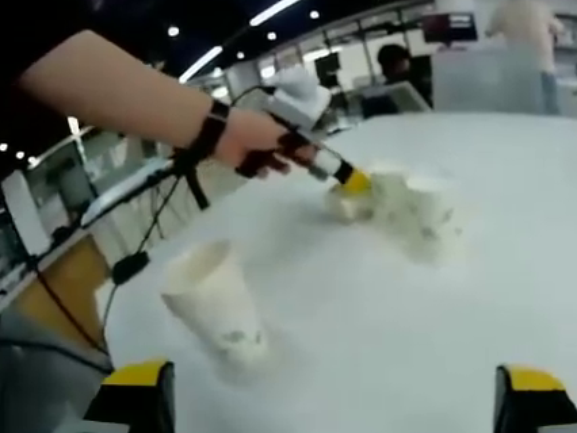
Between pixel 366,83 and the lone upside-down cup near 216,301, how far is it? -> 5786 mm
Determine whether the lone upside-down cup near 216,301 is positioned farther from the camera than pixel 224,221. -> no
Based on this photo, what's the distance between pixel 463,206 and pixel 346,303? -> 226 mm
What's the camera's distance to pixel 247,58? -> 5456 mm
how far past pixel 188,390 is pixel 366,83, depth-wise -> 4856 mm
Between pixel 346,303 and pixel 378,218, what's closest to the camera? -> pixel 346,303
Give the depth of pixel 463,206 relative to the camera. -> 345 mm
